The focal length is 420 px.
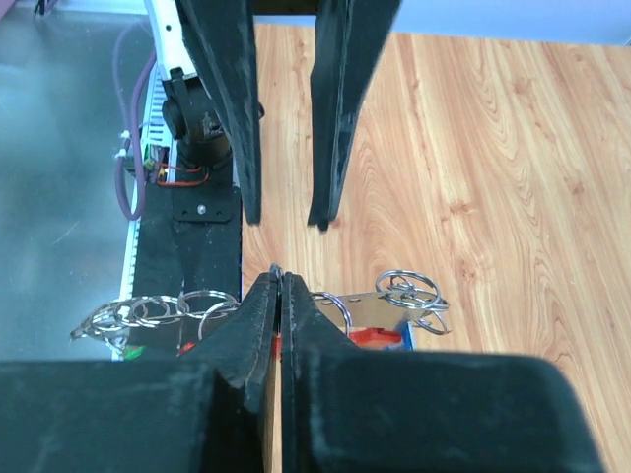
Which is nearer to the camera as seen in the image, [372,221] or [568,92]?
[372,221]

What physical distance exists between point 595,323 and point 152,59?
667 millimetres

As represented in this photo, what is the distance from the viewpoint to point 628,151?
66.2 centimetres

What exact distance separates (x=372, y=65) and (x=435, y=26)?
72.0cm

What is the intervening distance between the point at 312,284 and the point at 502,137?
36.5 cm

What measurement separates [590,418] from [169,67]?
56.8 centimetres

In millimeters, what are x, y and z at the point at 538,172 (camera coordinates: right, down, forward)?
(310, -89, 616)

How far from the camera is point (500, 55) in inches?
27.78

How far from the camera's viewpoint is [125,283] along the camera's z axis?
450mm

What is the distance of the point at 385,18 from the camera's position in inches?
4.30

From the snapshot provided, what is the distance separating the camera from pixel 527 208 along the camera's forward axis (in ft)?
1.923

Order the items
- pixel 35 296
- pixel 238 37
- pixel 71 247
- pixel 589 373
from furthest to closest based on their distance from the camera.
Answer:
pixel 589 373 → pixel 71 247 → pixel 35 296 → pixel 238 37

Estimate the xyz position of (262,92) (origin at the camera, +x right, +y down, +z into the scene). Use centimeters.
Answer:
(-7.6, -20.6, 59.6)

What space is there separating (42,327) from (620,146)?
2.654ft

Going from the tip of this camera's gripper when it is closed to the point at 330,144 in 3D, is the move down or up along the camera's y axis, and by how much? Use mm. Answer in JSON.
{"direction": "up", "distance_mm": 44}

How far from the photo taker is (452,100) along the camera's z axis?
2.123 ft

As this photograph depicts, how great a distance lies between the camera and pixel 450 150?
606 millimetres

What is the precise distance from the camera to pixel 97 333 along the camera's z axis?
41.7 centimetres

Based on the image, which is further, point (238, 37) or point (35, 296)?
point (35, 296)

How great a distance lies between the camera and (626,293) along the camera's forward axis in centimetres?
55.7

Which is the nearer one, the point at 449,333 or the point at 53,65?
the point at 449,333

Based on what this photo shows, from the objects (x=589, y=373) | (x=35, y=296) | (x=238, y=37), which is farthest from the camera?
(x=589, y=373)

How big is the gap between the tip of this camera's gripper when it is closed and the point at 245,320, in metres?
0.049

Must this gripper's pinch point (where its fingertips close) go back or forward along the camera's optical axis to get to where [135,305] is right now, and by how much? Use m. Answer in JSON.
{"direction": "forward", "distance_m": 0.290}

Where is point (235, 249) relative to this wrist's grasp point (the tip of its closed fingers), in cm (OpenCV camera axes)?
(-7.5, -0.2, 34.0)

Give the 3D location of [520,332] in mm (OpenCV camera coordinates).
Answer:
(235, 111, 510)

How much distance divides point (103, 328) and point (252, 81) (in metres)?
0.394
